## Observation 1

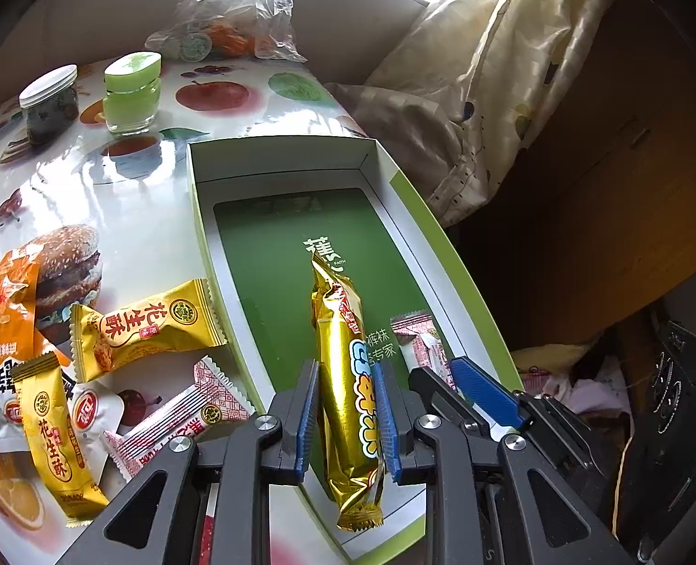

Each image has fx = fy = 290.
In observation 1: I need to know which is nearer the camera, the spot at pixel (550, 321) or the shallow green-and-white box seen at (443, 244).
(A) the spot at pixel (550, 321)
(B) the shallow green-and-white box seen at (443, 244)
(B) the shallow green-and-white box seen at (443, 244)
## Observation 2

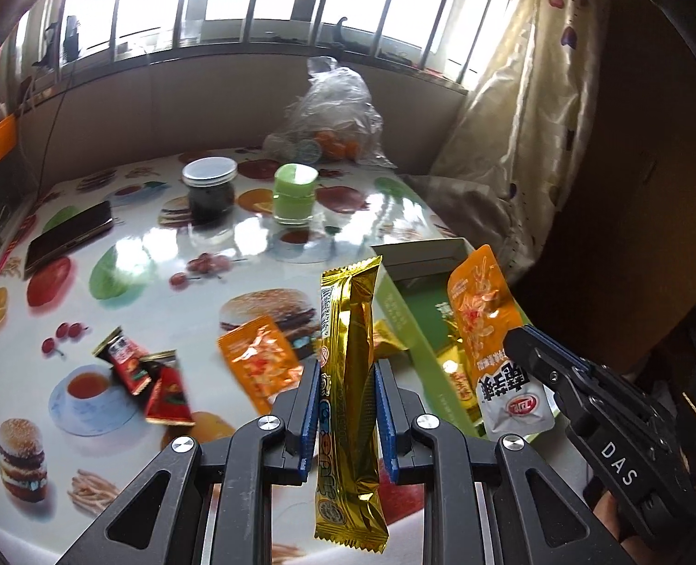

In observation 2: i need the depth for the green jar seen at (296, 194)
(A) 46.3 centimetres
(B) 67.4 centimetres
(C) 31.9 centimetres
(C) 31.9 centimetres
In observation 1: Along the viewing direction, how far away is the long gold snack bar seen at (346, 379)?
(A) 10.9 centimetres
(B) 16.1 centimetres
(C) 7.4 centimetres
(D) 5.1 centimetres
(A) 10.9 centimetres
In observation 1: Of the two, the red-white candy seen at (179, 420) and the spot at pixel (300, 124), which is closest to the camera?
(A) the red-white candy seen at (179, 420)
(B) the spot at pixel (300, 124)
(A) the red-white candy seen at (179, 420)
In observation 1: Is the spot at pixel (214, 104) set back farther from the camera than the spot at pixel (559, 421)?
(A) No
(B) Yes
(B) Yes
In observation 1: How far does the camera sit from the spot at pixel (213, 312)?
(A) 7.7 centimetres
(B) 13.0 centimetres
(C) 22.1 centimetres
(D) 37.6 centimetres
(B) 13.0 centimetres
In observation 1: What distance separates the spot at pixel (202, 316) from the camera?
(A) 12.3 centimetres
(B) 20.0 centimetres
(A) 12.3 centimetres
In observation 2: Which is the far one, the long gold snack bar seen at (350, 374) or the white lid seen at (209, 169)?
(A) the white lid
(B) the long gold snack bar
(A) the white lid
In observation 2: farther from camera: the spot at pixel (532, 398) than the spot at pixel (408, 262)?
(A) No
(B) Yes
(A) No
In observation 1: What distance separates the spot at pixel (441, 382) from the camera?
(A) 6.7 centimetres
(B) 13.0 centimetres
(B) 13.0 centimetres
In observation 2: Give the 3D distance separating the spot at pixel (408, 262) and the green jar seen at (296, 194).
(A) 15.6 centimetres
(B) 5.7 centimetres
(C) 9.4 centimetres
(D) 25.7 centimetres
(A) 15.6 centimetres
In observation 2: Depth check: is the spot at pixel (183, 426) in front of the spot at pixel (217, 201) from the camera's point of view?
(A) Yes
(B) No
(A) Yes
